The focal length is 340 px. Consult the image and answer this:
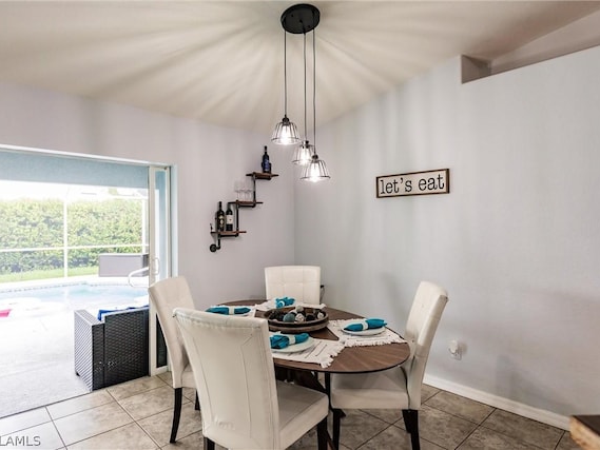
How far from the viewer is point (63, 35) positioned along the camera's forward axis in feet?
6.72

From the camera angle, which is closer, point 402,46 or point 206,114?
point 402,46

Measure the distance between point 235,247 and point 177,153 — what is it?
1.13 metres

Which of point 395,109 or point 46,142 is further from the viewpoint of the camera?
point 395,109

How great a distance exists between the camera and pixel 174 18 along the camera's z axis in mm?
2049

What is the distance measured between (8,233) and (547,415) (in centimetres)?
600

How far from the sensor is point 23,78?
94.9 inches

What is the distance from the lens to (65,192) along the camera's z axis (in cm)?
457

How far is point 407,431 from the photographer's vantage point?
224 cm

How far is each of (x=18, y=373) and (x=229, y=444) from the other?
2868 millimetres

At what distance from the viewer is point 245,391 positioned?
1.50 meters

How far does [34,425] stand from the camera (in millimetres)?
2395

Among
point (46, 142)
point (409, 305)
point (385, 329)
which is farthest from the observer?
point (409, 305)

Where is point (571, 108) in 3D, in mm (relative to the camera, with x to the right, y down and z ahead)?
(1808, -781, 2279)

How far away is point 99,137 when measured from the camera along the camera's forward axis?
2.84 m

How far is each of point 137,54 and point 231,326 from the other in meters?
2.00

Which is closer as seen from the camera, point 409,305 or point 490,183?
point 490,183

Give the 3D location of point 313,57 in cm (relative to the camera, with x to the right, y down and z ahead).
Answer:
(11, -131, 269)

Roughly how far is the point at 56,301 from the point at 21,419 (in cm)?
370

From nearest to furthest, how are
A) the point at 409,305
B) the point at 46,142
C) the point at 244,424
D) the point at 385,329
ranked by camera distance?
the point at 244,424 → the point at 385,329 → the point at 46,142 → the point at 409,305

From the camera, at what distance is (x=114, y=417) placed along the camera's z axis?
250 cm

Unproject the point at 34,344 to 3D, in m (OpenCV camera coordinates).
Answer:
(-3.13, 1.40, 4.08)

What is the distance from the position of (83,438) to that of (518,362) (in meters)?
3.05
